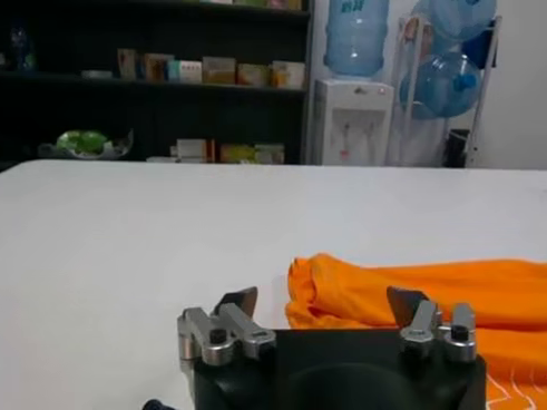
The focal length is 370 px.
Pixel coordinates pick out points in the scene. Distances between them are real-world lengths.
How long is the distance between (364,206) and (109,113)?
5.645ft

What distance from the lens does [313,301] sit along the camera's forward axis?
0.902ft

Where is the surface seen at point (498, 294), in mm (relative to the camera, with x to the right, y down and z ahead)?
(188, 75, 286)

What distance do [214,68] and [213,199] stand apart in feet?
4.53

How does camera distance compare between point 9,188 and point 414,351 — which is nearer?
point 414,351

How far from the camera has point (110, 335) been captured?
25.7 centimetres

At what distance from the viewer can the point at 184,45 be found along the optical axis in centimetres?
177.9

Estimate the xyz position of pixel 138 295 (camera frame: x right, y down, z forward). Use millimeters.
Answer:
(-105, 72, 299)

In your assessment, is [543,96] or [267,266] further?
[543,96]

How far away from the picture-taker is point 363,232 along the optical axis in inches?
16.01

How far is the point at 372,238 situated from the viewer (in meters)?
0.39

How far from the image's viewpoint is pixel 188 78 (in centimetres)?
173.7

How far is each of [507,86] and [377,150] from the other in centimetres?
95.3

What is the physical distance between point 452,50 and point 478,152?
0.72 metres

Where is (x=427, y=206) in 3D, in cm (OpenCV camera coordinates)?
(21.1, 0.2, 48.3)

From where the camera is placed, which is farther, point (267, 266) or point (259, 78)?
point (259, 78)

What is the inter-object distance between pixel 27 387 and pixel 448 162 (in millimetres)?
2047

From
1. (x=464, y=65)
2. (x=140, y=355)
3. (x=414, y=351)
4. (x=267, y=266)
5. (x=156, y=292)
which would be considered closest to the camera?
(x=414, y=351)

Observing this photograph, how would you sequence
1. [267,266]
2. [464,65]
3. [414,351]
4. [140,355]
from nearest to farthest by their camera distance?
[414,351]
[140,355]
[267,266]
[464,65]

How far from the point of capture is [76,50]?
1.78 meters

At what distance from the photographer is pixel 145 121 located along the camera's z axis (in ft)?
6.19

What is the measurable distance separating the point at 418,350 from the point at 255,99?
1.81 m

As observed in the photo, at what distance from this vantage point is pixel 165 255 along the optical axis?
0.36 m
